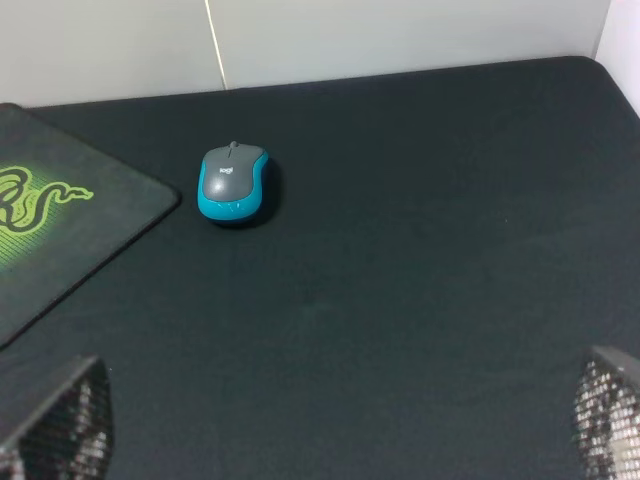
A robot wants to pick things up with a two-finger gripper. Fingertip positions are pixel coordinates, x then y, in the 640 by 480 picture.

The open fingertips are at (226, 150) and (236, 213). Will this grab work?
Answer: No

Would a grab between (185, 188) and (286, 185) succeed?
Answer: Yes

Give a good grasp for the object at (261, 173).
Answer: [[191, 189], [279, 187]]

